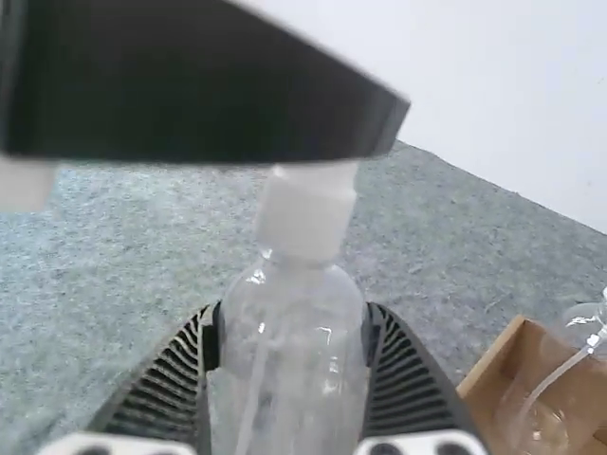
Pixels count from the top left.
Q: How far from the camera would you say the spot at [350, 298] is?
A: ~4.7 in
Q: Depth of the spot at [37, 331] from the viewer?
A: ~10.5 in
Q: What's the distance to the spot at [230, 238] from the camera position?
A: ~13.1 in
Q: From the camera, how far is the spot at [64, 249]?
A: ~12.5 in
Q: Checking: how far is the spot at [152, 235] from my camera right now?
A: ~13.0 in
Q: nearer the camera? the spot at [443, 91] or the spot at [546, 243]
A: the spot at [546, 243]
